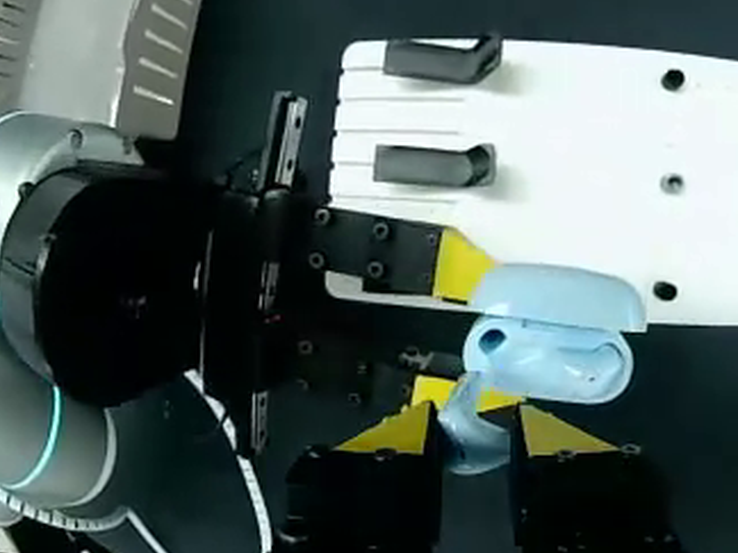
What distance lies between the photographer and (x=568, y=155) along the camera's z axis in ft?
0.788

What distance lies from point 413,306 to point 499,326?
15.8 cm

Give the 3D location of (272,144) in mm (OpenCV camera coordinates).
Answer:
(-34, -44, 157)

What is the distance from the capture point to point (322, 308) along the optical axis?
0.311m

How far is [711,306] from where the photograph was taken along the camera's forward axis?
22.0 centimetres

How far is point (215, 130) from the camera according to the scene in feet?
1.086

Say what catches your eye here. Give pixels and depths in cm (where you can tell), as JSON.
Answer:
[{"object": "pale blue earbud", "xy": [468, 424]}, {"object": "case", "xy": [550, 337], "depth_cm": 12.4}]

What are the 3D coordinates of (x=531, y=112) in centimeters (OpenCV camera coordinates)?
(8.9, -9.1, 24.4)

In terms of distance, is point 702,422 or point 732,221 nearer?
point 732,221

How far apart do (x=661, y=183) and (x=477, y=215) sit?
0.106 m

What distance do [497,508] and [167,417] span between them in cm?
27.4

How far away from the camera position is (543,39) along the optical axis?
245mm

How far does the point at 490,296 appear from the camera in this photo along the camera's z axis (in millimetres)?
121

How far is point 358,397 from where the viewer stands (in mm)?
157

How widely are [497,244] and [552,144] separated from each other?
0.211 ft

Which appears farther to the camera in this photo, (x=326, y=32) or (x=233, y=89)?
(x=233, y=89)

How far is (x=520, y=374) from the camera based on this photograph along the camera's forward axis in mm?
128

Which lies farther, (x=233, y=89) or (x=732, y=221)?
(x=233, y=89)
